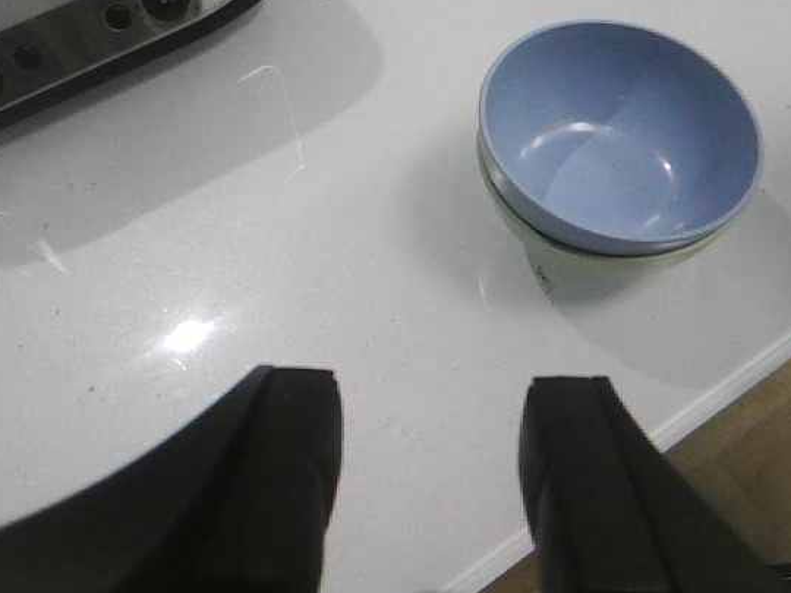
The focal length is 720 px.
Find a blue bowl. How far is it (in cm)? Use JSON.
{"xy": [620, 141], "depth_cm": 39.2}
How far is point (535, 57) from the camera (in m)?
0.369
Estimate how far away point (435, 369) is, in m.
0.355
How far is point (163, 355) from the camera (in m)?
0.367
